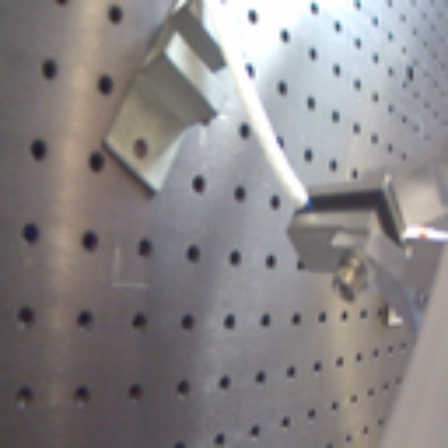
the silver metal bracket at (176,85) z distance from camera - 6in
